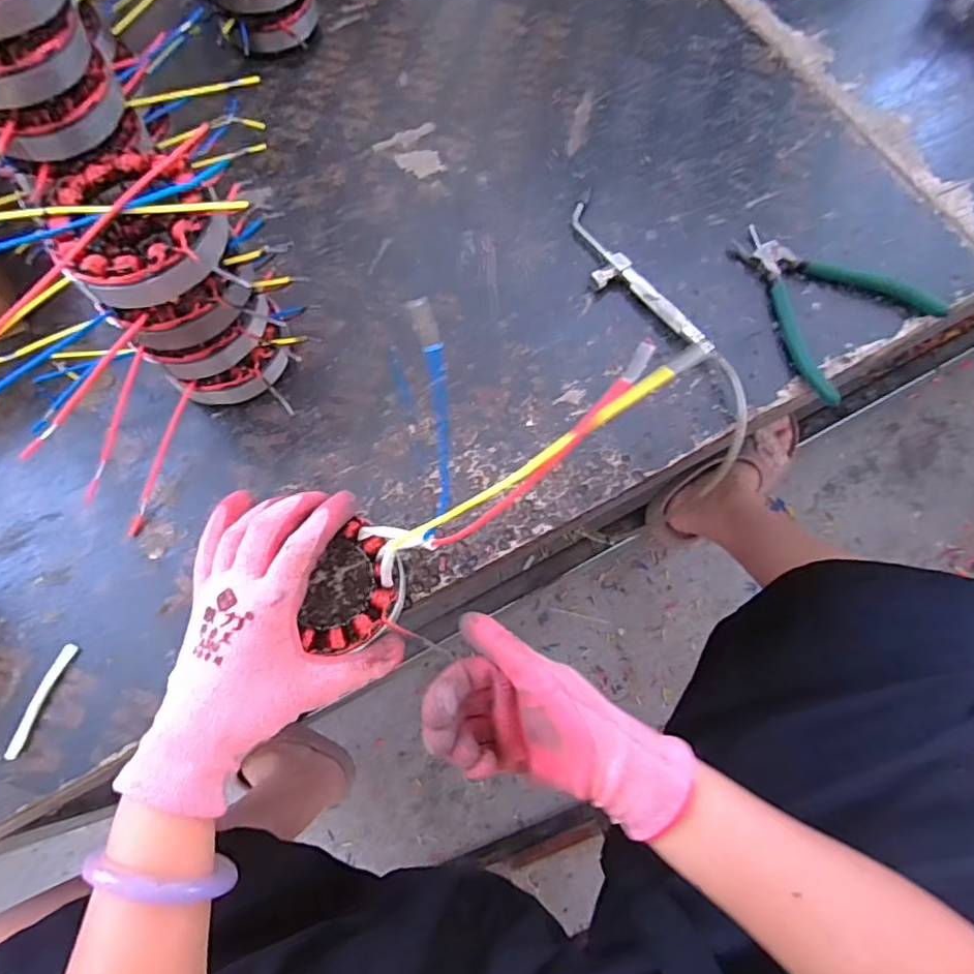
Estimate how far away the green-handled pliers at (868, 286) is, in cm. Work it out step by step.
Opposite edges: (730, 252), (950, 310)
Real size parallel to the image plane ~ 16.9 cm
Size in pixels = sqrt((950 - 730)**2 + (310 - 252)**2) = 228 px
Focal length ~ 580 px
Depth = focal length * real size / size in pixels = 580 * 16.9 / 228 = 43.0 cm
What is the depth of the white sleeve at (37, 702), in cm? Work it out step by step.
Opposite edges: (72, 643), (7, 761)
Real size parallel to the image plane ~ 8.0 cm
Size in pixels = sqrt((72 - 7)**2 + (761 - 643)**2) = 135 px
Depth = focal length * real size / size in pixels = 580 * 8.0 / 135 = 34.4 cm
